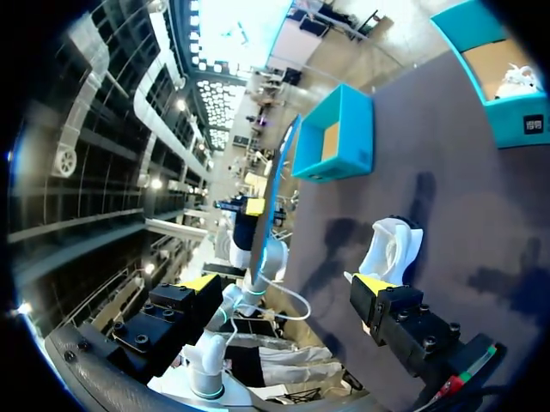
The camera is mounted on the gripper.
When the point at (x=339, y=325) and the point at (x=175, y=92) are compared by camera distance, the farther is the point at (x=175, y=92).
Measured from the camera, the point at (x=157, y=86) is 12.4 feet away.
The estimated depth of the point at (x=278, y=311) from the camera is 9.9 feet.
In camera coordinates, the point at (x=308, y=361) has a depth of 4.1 feet.
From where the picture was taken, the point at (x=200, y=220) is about 22.2 feet away.
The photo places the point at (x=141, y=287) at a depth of 15.3 feet.
